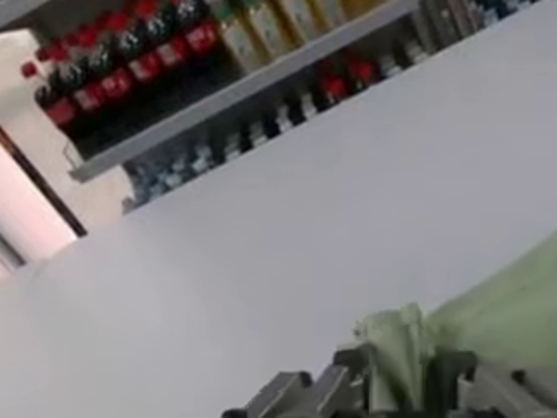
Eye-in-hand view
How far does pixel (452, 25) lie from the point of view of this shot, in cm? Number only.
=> 117.6
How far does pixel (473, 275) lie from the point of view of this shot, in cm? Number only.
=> 30.3
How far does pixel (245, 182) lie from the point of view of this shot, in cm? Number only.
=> 58.1
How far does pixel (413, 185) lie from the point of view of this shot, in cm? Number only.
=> 41.3
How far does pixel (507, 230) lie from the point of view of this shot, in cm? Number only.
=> 31.9
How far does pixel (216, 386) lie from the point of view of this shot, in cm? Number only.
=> 34.8
